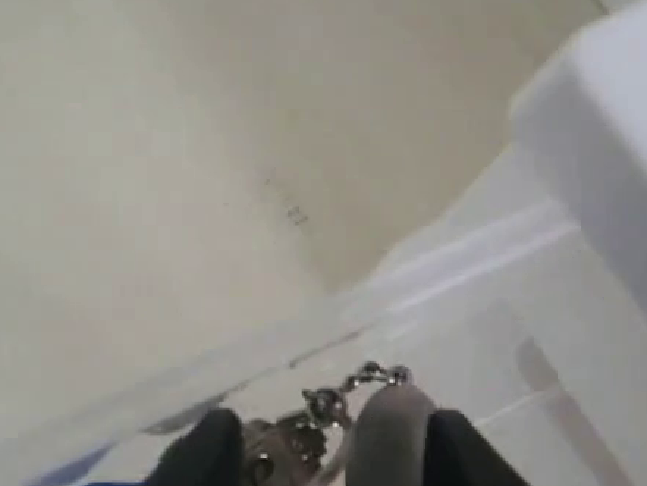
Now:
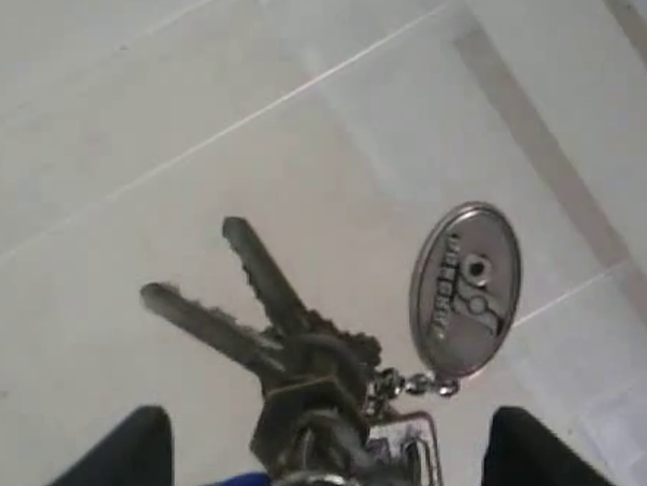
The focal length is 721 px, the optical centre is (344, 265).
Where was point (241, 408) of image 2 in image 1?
out of view
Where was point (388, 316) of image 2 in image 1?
out of view
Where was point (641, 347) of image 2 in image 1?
out of view
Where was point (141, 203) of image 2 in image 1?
out of view
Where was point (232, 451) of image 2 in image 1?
out of view
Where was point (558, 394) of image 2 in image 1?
out of view
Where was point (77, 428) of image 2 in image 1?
out of view
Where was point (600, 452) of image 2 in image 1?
out of view
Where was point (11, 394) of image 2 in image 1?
out of view
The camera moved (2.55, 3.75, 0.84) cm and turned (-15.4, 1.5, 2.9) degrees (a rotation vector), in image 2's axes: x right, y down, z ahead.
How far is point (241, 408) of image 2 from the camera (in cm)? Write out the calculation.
Match in image 1: out of view, so can't triangulate
Estimated depth: about 30.0 cm
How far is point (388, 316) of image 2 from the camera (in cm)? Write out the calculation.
Match in image 1: out of view, so can't triangulate
Estimated depth: about 31.5 cm
